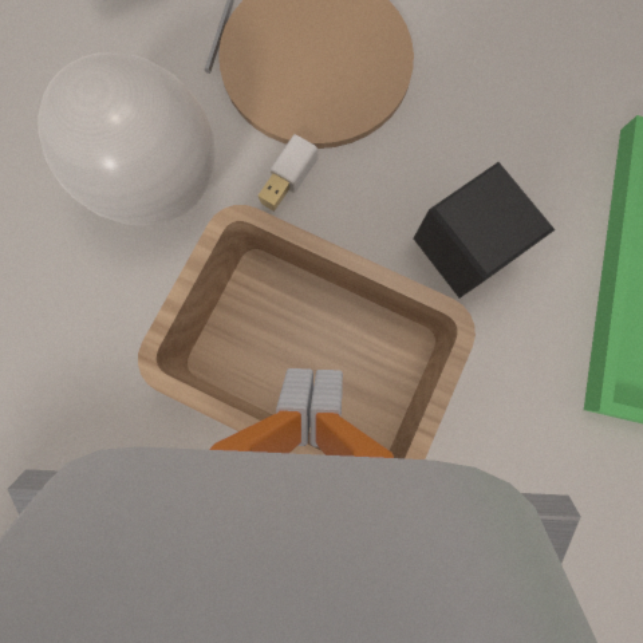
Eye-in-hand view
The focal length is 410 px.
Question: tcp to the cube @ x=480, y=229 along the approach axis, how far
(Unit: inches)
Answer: Around 1.3 inches.

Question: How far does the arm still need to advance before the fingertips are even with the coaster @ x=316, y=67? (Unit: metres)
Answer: Around 0.104 metres.

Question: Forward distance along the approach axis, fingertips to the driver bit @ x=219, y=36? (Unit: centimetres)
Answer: Around 11.2 centimetres.

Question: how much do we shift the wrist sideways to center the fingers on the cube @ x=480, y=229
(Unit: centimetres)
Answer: Right: 5.6 centimetres.

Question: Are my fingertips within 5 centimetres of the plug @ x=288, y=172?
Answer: No.

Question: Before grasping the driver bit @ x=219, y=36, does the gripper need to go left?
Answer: Yes.

